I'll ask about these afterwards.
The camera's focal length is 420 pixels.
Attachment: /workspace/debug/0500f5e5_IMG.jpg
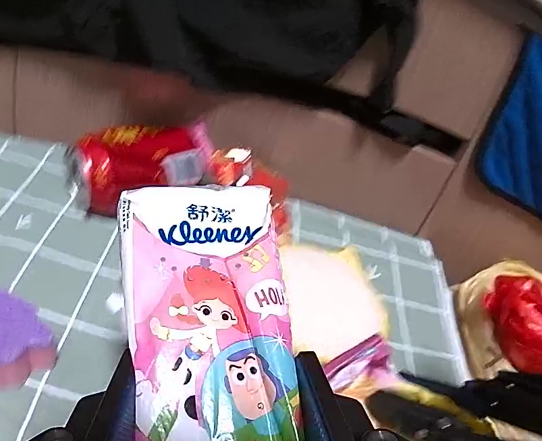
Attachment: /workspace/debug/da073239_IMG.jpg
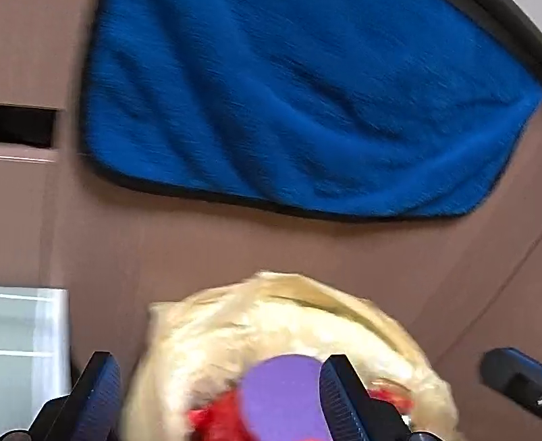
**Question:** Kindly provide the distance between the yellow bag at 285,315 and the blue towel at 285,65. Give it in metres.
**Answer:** 0.170 m

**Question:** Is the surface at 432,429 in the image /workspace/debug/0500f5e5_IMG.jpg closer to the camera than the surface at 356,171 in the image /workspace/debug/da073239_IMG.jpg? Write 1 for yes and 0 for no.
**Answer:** 1

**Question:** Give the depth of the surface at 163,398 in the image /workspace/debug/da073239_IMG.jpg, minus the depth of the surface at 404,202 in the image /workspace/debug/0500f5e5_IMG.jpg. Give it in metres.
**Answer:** -0.205 m

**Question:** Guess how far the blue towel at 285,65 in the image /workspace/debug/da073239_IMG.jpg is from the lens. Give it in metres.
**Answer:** 0.205 m

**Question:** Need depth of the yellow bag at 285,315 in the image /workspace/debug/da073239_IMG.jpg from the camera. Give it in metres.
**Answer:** 0.291 m

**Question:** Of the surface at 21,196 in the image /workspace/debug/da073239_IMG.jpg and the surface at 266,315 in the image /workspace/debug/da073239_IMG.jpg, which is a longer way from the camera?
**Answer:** the surface at 266,315 in the image /workspace/debug/da073239_IMG.jpg

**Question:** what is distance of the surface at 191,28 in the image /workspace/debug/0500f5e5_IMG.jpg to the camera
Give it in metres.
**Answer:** 0.301 m

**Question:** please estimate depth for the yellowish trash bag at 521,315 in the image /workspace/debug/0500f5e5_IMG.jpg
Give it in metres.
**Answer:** 0.309 m

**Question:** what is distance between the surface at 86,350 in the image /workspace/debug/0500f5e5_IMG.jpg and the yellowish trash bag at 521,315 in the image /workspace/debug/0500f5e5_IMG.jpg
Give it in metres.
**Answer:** 0.342 m

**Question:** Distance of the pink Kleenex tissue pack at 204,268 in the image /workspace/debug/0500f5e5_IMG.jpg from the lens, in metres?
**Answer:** 0.116 m

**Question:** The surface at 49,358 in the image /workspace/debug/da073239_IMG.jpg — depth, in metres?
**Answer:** 0.195 m

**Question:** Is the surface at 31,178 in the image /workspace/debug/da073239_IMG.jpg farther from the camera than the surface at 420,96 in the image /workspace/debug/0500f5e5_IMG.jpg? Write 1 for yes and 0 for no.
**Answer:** 0

